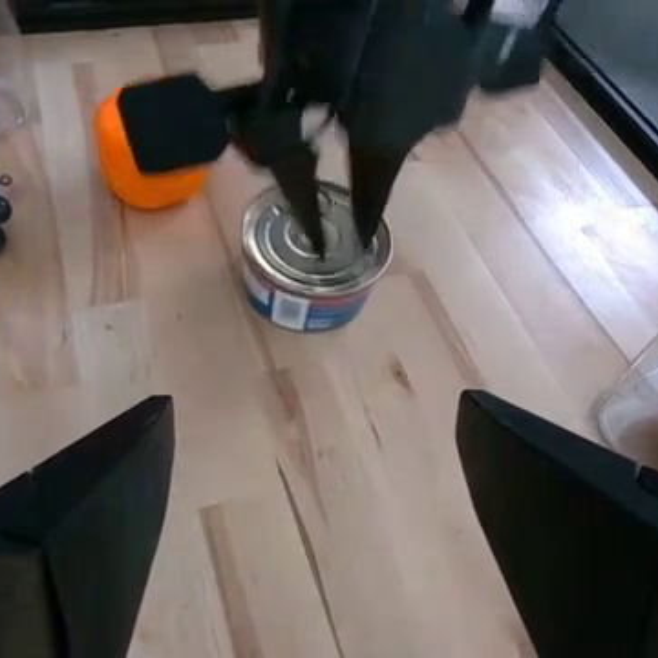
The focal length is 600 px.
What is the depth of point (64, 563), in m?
0.062
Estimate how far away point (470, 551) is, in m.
0.288
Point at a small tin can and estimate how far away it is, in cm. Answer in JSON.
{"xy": [306, 289], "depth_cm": 30.8}
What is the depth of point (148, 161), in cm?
23.4
